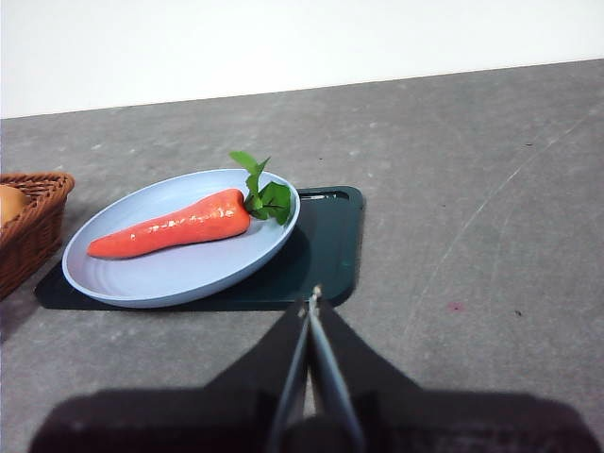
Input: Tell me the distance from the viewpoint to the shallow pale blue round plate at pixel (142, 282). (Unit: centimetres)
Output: 34.5 cm
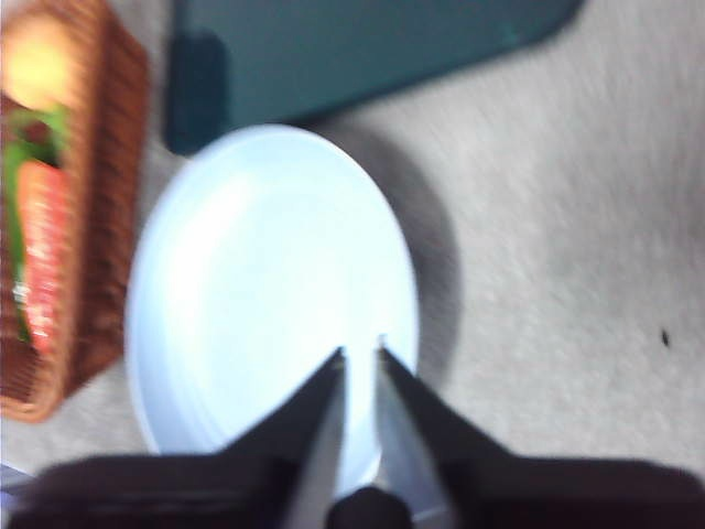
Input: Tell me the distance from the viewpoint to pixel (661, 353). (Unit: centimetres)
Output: 17.6 cm
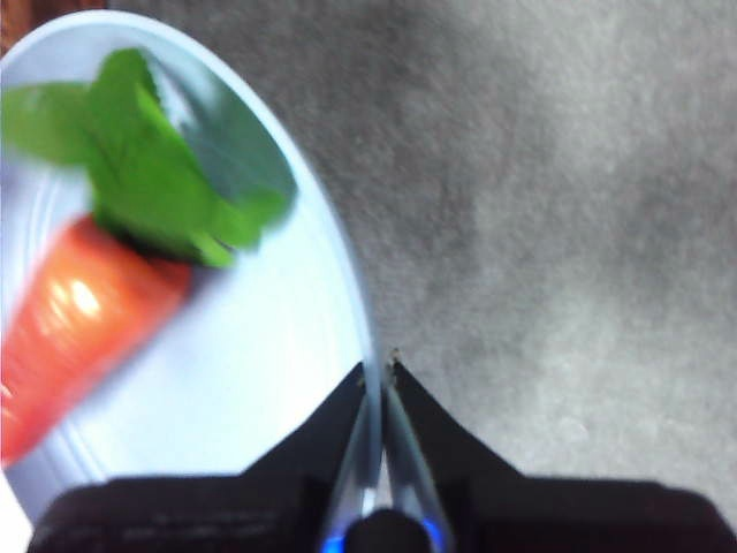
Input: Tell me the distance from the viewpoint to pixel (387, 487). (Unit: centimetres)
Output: 16.5 cm
